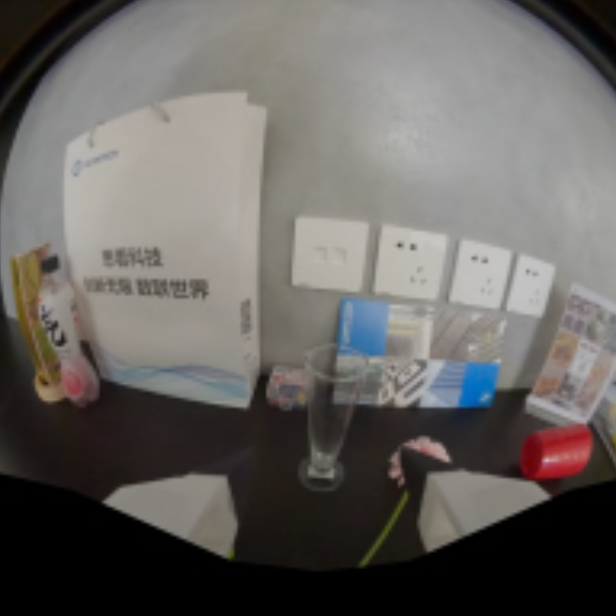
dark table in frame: Yes.
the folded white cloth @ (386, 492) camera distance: Can't see any folded white cloth.
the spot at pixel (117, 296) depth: 27.5 centimeters.
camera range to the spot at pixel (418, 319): 33.9 centimeters.
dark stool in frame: No.
